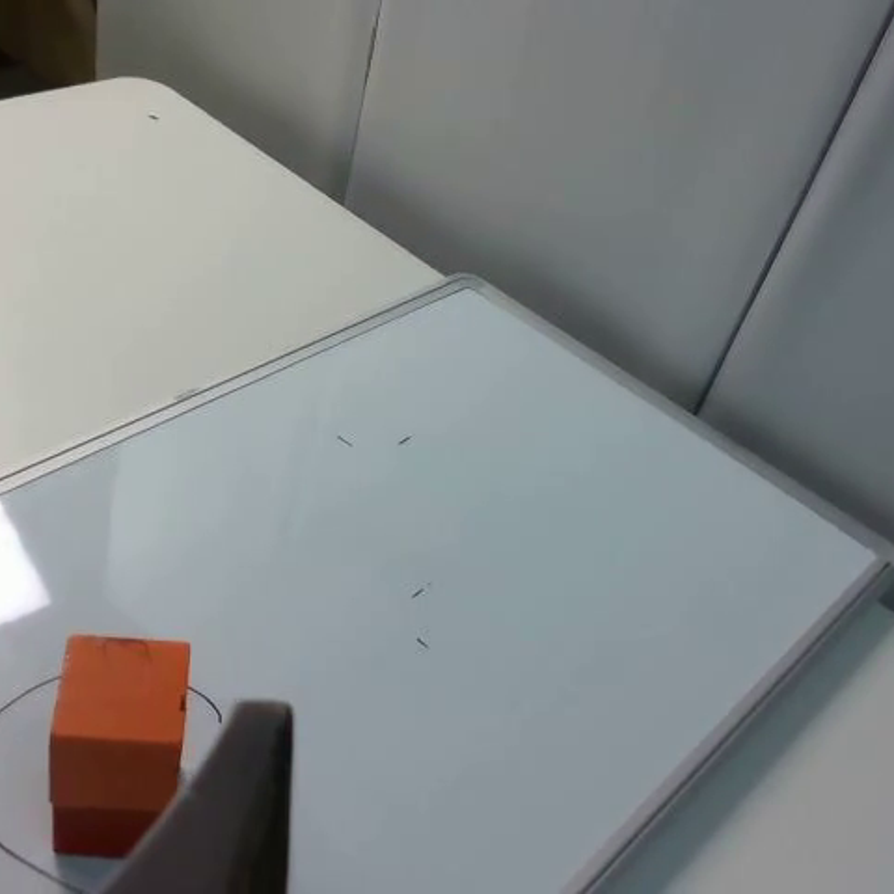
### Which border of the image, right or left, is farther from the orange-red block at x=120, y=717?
Right

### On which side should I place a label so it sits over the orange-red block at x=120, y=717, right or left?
Left

